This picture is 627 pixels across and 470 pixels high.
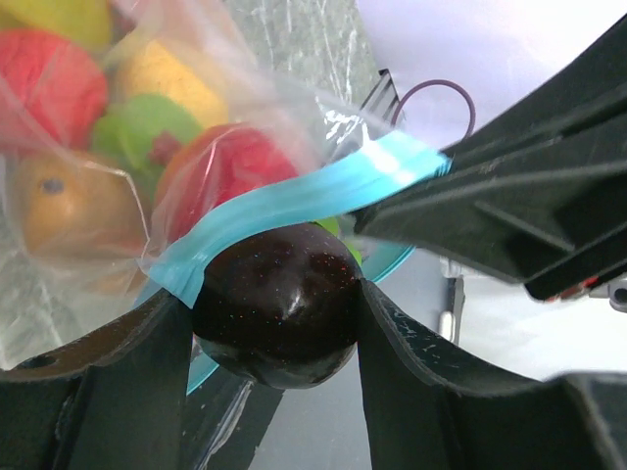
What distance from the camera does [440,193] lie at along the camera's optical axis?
0.123 metres

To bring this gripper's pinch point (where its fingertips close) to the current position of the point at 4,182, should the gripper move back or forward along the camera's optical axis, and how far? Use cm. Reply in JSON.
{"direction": "forward", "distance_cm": 7.2}

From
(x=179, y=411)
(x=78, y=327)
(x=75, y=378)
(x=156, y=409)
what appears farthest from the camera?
(x=78, y=327)

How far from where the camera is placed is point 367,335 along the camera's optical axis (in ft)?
0.387

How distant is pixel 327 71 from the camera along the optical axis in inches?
20.52

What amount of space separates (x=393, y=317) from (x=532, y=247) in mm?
84

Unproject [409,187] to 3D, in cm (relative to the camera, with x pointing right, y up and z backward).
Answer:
(2.8, 1.4, -12.4)

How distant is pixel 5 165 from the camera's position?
8.63 inches

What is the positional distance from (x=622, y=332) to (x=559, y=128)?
3.982ft

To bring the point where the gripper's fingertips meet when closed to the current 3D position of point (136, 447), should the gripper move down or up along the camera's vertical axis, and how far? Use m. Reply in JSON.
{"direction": "down", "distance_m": 0.024}

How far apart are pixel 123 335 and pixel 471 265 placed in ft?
0.386

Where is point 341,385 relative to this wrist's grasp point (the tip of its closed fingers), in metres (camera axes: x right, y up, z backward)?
(0.045, -0.162, -0.358)

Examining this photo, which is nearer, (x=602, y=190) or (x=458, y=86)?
(x=602, y=190)

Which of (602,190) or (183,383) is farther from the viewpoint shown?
(602,190)

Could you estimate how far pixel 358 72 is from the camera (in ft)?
1.937

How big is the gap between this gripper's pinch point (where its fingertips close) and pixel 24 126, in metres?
0.148

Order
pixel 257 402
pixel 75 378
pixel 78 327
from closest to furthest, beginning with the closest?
pixel 75 378, pixel 78 327, pixel 257 402

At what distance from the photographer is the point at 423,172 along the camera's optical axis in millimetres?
121

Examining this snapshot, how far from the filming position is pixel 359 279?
0.138 metres

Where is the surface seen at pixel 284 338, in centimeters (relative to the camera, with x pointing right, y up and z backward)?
(-0.8, -3.0, -12.3)

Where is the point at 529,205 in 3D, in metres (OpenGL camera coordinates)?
(0.071, 0.010, -0.142)

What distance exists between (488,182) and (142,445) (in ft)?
0.359

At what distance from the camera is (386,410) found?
9.4cm

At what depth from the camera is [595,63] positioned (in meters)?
0.129

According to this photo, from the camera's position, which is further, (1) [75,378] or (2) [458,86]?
(2) [458,86]

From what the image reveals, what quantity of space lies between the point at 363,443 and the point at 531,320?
82.4 centimetres
